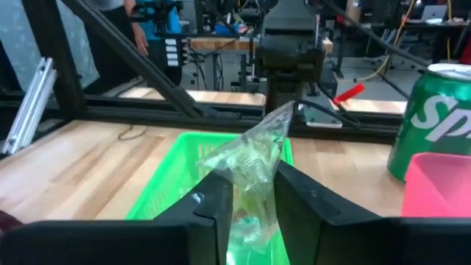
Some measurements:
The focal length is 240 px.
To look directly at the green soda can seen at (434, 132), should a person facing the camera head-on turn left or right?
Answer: left
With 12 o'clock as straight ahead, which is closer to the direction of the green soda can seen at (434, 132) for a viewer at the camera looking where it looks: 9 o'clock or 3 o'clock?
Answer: 3 o'clock
